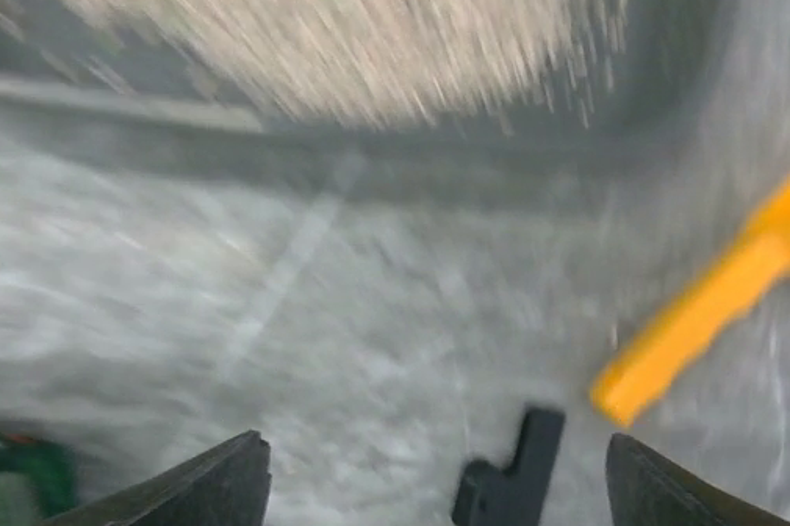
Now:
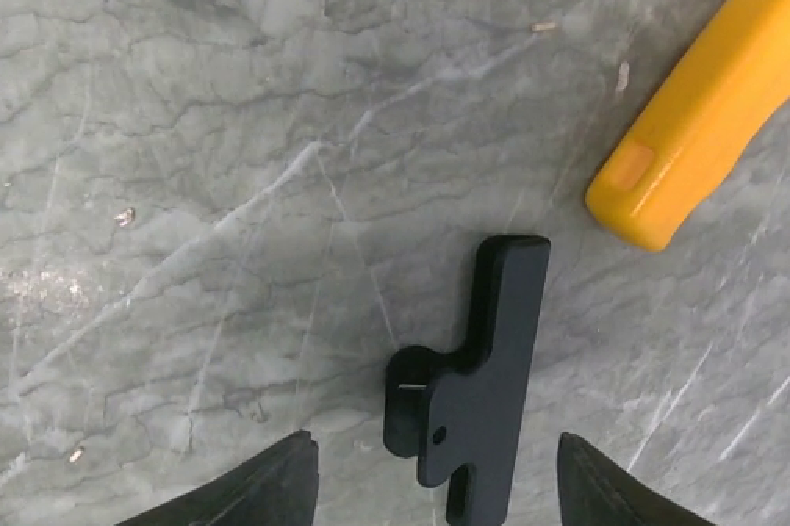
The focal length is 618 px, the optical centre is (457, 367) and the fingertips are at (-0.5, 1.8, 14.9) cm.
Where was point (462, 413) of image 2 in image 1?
[499, 497]
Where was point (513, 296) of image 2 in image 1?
[540, 438]
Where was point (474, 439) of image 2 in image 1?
[505, 521]
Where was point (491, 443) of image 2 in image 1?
out of view
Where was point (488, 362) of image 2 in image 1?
[519, 475]
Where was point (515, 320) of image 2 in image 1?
[538, 452]
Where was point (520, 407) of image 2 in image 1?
[537, 513]
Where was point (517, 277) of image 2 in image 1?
[543, 428]
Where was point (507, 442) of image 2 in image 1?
out of view
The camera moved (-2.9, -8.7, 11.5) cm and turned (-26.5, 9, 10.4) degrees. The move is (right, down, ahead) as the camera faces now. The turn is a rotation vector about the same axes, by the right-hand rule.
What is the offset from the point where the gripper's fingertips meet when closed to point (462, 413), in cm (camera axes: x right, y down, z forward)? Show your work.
Match in image 1: (499, 497)
Lens distortion: small
With the camera's turn undone = (499, 497) rotated by (26.5, -9, -10.4) degrees = (397, 206)
Disparity in y = 206 - 413 = -207 px
Pixels from centre = 206 - 367 = -161 px
Depth = (focal length × move down - pixels from centre × move ahead) / disparity = (618 × (-8.7) - (-161) × 11.5) / (-207) = (-5376.6 - (-1851.5)) / (-207) = -3525.1 / (-207) = 17.0 cm
Right of the camera = (x - centre x) × depth / focal length = (462 - 457) × 17.0 / 618 = 0.1 cm
Down from the camera = (y - centre y) × depth / focal length = (413 - 367) × 17.0 / 618 = 1.3 cm
From the fingertips = (right, down, depth) - fingertips = (0.1, 1.3, 17.0) - (-0.5, 1.8, 14.9) = (0.6, -0.5, 2.1) cm
Between the fingers? no
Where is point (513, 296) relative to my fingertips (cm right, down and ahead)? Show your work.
Match in image 1: (540, 438)
Lens distortion: small
With the camera's turn undone = (540, 438) rotated by (26.5, -9, -10.4) degrees = (428, 136)
Disparity in y = 136 - 296 = -160 px
Pixels from centre = 136 - 367 = -231 px
Depth = (focal length × move down - pixels from centre × move ahead) / disparity = (618 × (-8.7) - (-231) × 11.5) / (-160) = (-5376.6 - (-2656.5)) / (-160) = -2720.1 / (-160) = 17.0 cm
Right of the camera = (x - centre x) × depth / focal length = (513 - 457) × 17.0 / 618 = 1.5 cm
Down from the camera = (y - centre y) × depth / focal length = (296 - 367) × 17.0 / 618 = -2.0 cm
From the fingertips = (right, down, depth) - fingertips = (1.5, -2.0, 17.0) - (-0.5, 1.8, 14.9) = (2.0, -3.8, 2.1) cm
Between the fingers? no
